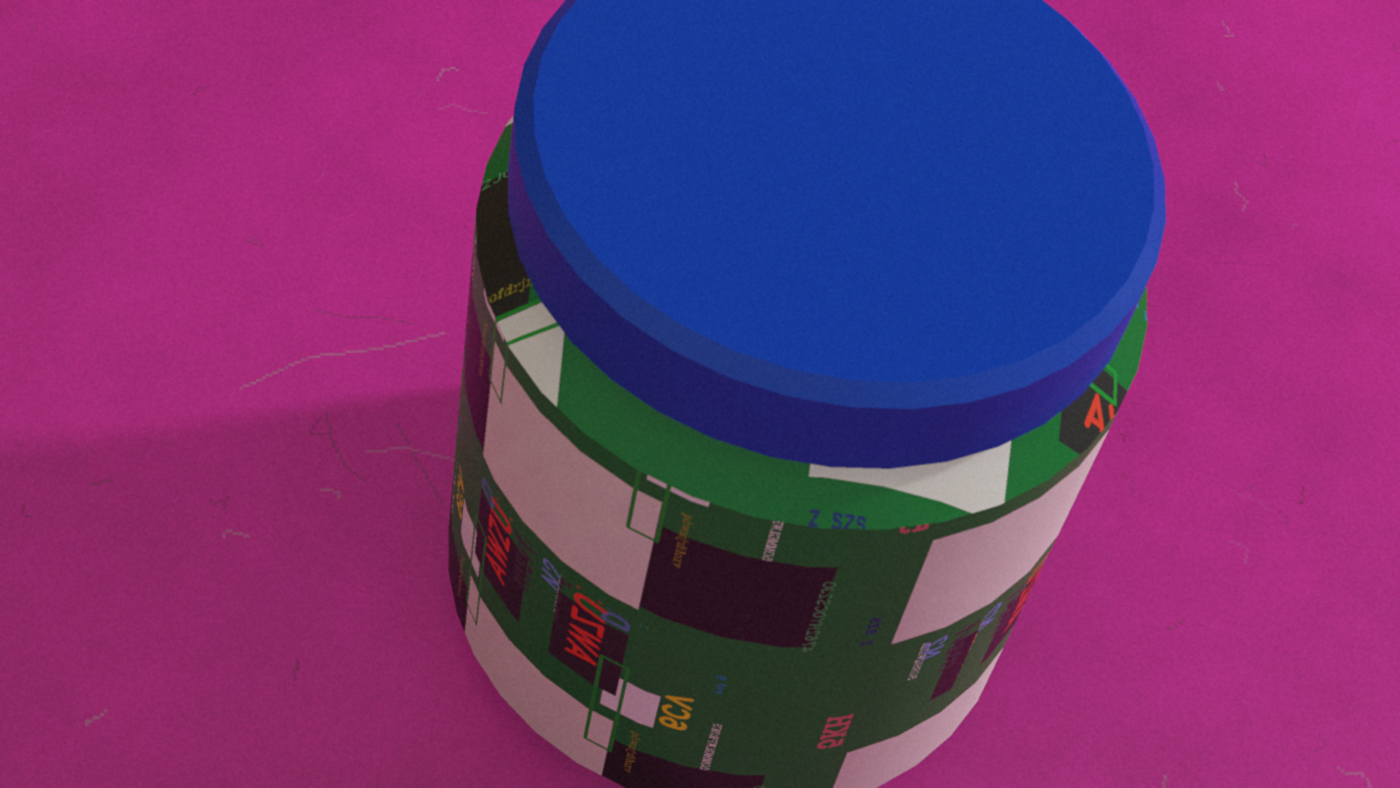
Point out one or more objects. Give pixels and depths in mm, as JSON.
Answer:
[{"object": "jar", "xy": [787, 372], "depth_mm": 230}]

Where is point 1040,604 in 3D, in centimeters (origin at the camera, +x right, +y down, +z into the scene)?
(5.1, 3.2, 33.2)

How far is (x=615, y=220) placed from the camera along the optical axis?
239 mm

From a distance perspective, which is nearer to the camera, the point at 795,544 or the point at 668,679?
the point at 795,544

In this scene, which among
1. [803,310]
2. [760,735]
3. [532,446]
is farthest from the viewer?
[760,735]

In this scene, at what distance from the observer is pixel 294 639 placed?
12.25 inches

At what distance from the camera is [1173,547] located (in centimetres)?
34.2

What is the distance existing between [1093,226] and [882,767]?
8.7 cm

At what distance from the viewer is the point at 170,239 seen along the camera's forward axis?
1.152 ft

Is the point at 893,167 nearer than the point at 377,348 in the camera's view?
Yes

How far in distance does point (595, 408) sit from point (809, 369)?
0.092 feet

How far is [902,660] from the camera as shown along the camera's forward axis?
272mm

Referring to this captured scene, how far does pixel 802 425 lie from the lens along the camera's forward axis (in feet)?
0.77

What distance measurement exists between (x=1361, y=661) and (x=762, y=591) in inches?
4.88

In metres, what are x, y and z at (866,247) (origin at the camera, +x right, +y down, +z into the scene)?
(0.018, -0.016, 0.241)

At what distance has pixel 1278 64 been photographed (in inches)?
16.24

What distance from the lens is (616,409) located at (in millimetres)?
245

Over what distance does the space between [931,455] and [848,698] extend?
4.8 centimetres
